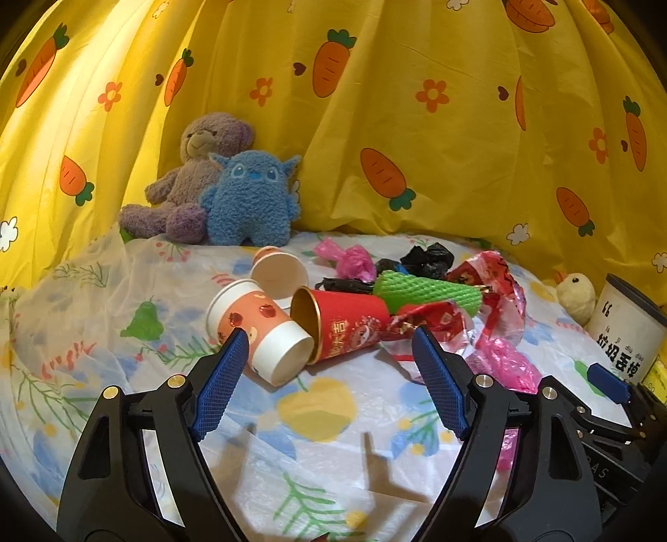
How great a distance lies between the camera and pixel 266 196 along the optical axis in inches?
17.78

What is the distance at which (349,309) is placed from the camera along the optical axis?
223 millimetres

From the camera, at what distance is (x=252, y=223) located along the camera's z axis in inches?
18.03

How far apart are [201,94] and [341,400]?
741 mm

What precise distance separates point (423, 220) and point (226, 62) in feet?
2.12

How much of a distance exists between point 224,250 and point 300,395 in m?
0.30

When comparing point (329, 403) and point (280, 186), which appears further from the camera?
point (280, 186)

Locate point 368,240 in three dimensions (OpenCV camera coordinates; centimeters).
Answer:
(8.0, -5.3, 52.9)

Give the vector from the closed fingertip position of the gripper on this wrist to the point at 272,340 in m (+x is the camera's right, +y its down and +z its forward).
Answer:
(-0.043, 0.022, 0.052)

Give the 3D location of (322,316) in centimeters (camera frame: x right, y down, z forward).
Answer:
(-0.7, 4.1, 20.4)

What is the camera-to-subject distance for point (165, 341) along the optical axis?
0.711 feet

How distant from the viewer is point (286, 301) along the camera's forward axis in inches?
12.71

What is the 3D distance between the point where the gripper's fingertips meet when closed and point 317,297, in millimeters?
84

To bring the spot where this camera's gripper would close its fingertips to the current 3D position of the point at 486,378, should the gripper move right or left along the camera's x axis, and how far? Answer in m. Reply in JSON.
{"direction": "right", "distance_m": 0.054}

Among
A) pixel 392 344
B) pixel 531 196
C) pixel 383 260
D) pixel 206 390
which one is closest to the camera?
pixel 206 390

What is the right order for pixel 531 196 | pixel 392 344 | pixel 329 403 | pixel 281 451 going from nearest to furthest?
1. pixel 281 451
2. pixel 329 403
3. pixel 392 344
4. pixel 531 196

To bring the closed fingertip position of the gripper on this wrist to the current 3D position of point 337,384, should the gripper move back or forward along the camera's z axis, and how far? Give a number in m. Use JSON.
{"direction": "forward", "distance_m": 0.078}

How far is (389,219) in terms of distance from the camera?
1.896ft

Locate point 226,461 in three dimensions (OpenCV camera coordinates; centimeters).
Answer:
(-7.1, 13.4, 12.5)

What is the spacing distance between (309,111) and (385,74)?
0.20m

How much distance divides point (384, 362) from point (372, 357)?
0.01 metres

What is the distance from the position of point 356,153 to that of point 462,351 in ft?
1.48

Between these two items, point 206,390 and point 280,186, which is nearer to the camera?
point 206,390

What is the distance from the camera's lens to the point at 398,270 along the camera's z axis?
34.5 centimetres

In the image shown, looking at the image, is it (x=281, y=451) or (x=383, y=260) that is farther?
(x=383, y=260)

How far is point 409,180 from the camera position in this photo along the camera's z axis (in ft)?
1.76

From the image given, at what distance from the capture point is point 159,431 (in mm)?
47
